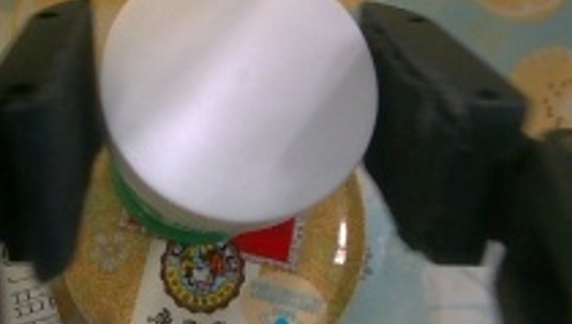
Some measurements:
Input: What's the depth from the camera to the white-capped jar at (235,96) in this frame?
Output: 7.7 centimetres
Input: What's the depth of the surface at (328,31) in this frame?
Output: 8.2 centimetres
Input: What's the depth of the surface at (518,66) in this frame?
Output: 18.8 centimetres
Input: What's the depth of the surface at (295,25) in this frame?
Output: 8.1 centimetres
